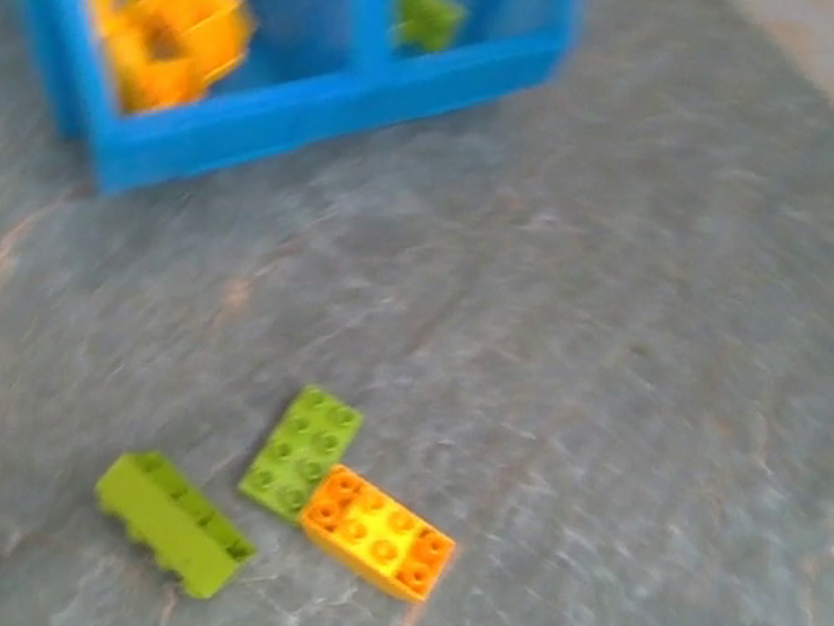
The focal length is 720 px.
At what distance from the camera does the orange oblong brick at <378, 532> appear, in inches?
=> Roughly 12.3 inches from the viewpoint.
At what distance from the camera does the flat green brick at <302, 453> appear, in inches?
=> Roughly 13.0 inches from the viewpoint.
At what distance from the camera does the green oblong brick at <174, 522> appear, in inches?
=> Roughly 11.1 inches from the viewpoint.
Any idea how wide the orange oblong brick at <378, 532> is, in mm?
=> Close to 35 millimetres.
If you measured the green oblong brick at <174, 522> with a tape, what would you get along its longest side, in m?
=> It's about 0.065 metres long.
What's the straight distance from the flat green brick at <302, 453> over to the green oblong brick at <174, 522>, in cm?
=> About 7.3 centimetres.
